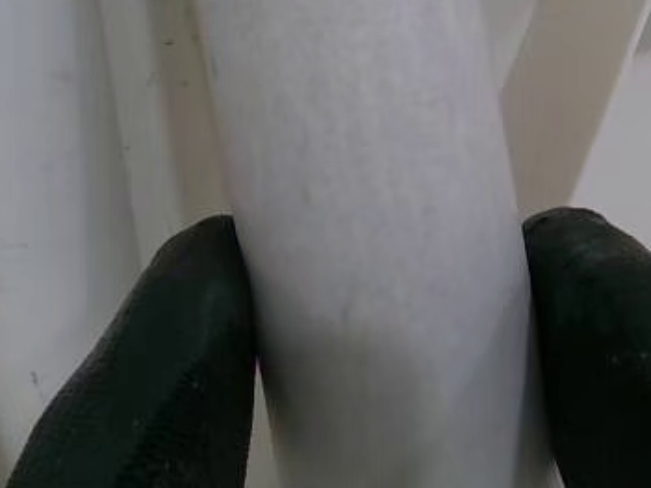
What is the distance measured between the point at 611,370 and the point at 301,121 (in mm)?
37

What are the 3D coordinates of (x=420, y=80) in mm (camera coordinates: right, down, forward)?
(9, -16, 75)

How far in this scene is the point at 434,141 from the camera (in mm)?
76

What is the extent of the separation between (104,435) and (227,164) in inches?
1.23

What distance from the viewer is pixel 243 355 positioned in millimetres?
80

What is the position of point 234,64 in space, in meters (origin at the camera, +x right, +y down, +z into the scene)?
(-0.010, -0.019, 0.077)

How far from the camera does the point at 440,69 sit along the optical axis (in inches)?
2.97

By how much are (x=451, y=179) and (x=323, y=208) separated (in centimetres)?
1.3

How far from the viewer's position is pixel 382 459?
0.269 ft

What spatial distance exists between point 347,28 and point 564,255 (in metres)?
0.033

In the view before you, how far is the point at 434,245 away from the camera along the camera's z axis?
7.7 centimetres

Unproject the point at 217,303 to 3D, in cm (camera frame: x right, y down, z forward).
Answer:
(-1.1, 0.6, 7.5)

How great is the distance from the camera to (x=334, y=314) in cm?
7.9

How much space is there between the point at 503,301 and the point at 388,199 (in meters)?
0.017

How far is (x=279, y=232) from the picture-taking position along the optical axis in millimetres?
78

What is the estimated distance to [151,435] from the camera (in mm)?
64

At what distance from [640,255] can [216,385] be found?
0.044 meters

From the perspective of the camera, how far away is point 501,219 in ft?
0.264
